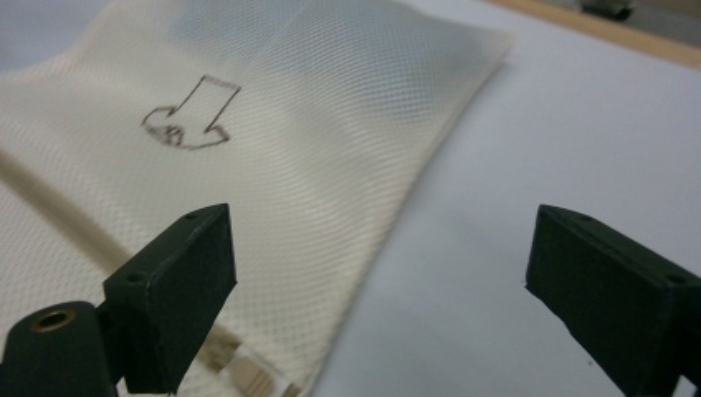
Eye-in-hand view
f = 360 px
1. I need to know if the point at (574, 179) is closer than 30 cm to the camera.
Yes.
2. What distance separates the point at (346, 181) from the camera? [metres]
0.200 m.
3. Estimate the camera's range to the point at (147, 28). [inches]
10.5 in.
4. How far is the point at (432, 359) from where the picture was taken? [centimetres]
14.8 cm.
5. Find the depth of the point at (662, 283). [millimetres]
63 mm.
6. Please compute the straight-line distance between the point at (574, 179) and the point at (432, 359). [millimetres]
144 mm.
